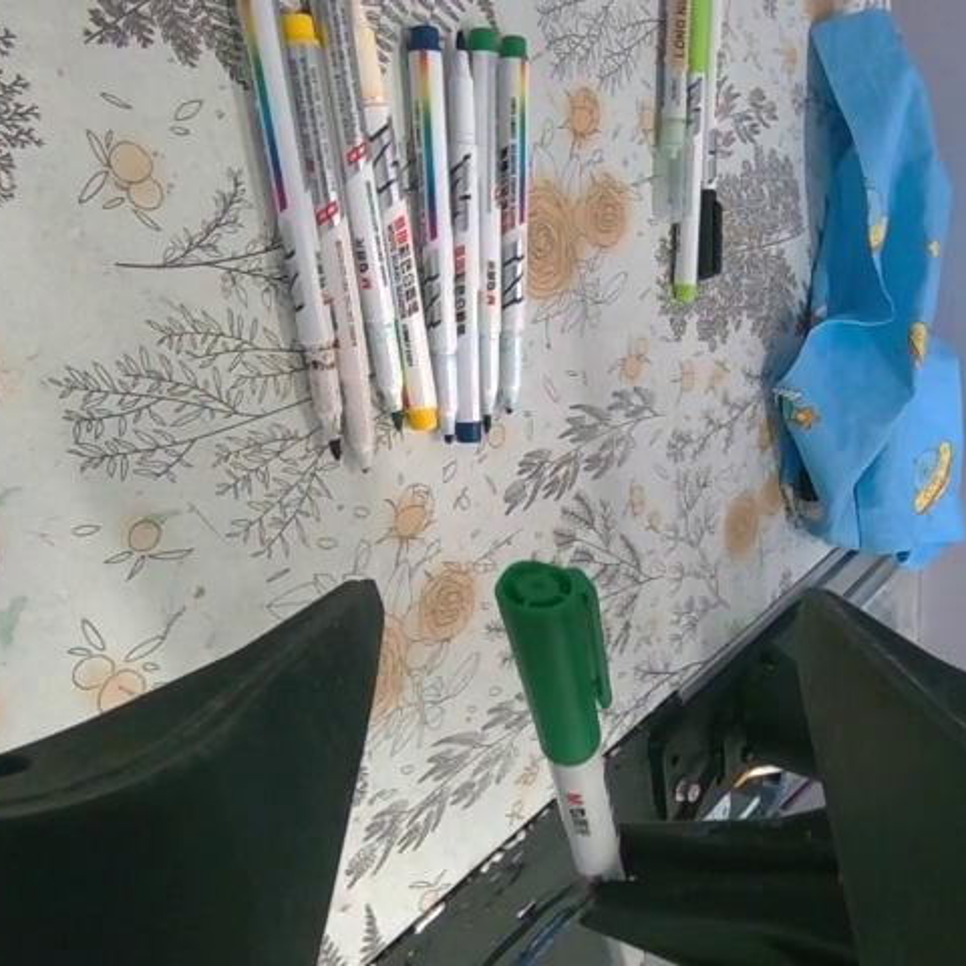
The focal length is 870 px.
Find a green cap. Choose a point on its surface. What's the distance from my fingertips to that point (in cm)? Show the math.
Where the fingertips would meet: at (593, 601), depth ≈ 14.9 cm
Green cap: at (546, 594), depth ≈ 13.1 cm
Ahead = object depth − fingertip depth = 13.1 − 14.9 = -1.8 cm
Right of the fingertips ≈ -0.7 cm
Down from the fingertips ≈ -0.3 cm
Straight-line distance = √(ahead² + right² + down²) = √((-1.8)² + (-0.7)² + (-0.3)²) = 2.0 cm
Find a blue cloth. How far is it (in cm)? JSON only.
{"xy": [870, 387], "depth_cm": 50.4}
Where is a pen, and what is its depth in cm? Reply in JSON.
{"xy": [284, 180], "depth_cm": 23.5}
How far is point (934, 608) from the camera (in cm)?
76.1
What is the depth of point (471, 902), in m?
0.346
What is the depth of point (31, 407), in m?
0.201
